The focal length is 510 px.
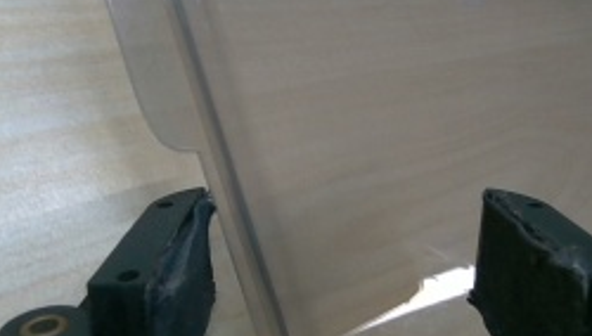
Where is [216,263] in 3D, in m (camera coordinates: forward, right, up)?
(0.095, -0.015, -0.018)

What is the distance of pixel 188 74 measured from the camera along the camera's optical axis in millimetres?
111

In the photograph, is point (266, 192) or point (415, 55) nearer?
point (266, 192)

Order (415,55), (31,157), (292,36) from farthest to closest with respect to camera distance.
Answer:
(415,55) > (292,36) > (31,157)

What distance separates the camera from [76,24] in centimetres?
11.6

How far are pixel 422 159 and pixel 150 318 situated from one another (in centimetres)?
11.6

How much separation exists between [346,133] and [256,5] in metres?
0.04

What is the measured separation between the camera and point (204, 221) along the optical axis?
8.6 cm

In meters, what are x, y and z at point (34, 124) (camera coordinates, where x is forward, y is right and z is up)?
(0.102, -0.052, 0.009)

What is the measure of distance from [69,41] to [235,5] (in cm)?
4.4

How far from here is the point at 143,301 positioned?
6.1 centimetres

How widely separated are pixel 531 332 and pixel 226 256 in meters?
0.05

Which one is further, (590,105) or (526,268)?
(590,105)

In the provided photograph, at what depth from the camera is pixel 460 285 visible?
14.5cm

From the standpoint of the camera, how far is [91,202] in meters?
0.10

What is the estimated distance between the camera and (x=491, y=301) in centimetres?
9.0

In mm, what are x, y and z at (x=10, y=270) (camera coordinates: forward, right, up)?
(89, -50, -18)

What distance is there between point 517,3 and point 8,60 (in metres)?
0.22

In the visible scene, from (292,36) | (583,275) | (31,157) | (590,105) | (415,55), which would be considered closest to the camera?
(583,275)

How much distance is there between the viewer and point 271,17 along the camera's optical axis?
0.15 meters

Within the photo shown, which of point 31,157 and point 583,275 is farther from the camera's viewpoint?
point 31,157

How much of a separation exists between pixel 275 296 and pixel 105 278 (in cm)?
5.7

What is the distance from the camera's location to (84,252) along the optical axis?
9.7cm
